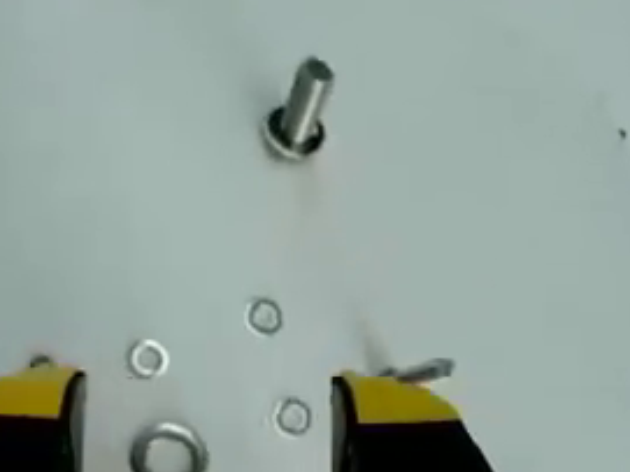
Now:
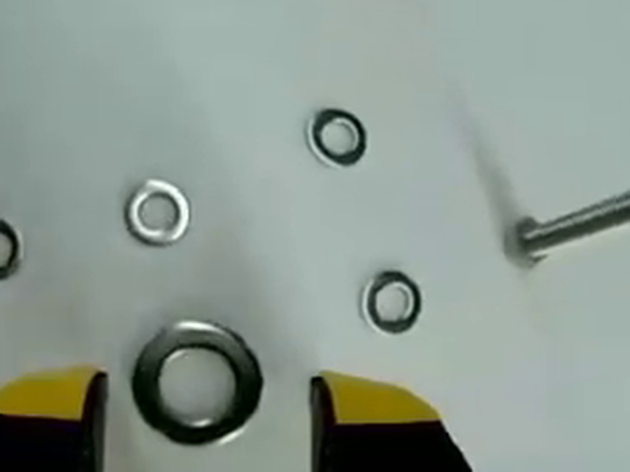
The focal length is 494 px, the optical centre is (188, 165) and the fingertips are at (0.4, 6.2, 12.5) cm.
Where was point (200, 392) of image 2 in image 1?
[170, 465]
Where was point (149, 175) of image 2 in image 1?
[143, 336]
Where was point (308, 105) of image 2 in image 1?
[245, 295]
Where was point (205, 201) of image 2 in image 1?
[176, 352]
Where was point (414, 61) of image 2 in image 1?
[323, 263]
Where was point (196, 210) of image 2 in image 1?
[171, 358]
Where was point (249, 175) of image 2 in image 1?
[205, 338]
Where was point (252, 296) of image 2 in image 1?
[204, 410]
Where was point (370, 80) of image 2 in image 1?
[291, 275]
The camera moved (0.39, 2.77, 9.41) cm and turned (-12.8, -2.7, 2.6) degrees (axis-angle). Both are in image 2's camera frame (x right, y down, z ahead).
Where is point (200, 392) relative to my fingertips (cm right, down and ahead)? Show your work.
Match in image 1: (170, 465)
Lens distortion: too large to triangulate
Estimated depth ~ 12.7 cm
Right of the camera ~ 0.3 cm
Down from the camera ~ 6.3 cm
From the fingertips = (right, down, depth) - fingertips = (0.3, 6.3, 12.7) - (0.4, 6.2, 12.5) = (-0.1, 0.1, 0.2) cm
Between the fingers? yes
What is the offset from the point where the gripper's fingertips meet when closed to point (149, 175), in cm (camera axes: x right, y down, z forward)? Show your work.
Match in image 1: (143, 336)
Lens distortion: too large to triangulate
Estimated depth ~ 14.7 cm
Right of the camera = (x - centre x) * depth / focal length = (149 - 188) * 14.7 / 494 = -1.2 cm
Down from the camera = (y - centre y) * depth / focal length = (175 - 165) * 14.7 / 494 = 0.3 cm
From the fingertips = (right, down, depth) - fingertips = (-1.2, 0.3, 14.7) - (0.4, 6.2, 12.5) = (-1.6, -5.9, 2.2) cm
Between the fingers? no
